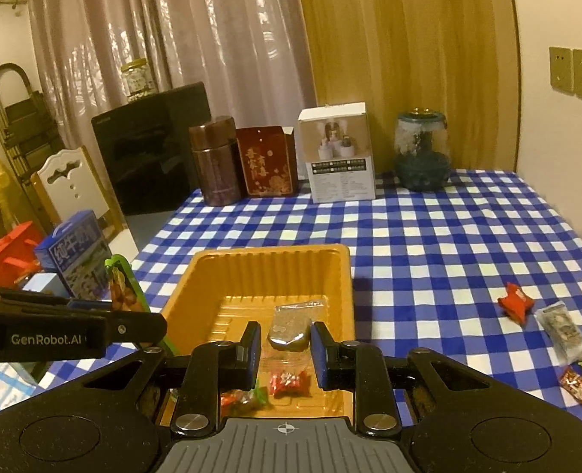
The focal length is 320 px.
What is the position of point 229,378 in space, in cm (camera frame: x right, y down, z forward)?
(-1.8, 4.2, 8.8)

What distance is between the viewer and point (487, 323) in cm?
32.6

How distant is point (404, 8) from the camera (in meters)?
0.538

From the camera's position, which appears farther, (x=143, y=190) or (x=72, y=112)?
(x=72, y=112)

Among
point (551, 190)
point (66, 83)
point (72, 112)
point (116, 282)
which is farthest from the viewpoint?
point (72, 112)

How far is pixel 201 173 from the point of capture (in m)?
0.710

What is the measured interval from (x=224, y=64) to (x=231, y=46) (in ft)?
0.341

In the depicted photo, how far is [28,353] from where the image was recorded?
0.278 feet

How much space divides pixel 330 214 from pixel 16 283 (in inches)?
41.58

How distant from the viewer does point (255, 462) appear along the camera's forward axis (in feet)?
0.147

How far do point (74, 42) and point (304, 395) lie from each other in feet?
7.245

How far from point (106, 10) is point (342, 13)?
61.83 inches

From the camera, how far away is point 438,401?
2.36 inches

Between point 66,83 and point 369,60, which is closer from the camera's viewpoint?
point 369,60

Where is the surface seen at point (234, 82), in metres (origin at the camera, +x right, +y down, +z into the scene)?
(-0.280, -0.784, 1.478)

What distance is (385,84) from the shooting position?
640 mm

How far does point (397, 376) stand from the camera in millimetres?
83

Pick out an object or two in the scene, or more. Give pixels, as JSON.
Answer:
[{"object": "clear-wrapped brownish snack", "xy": [291, 333]}]
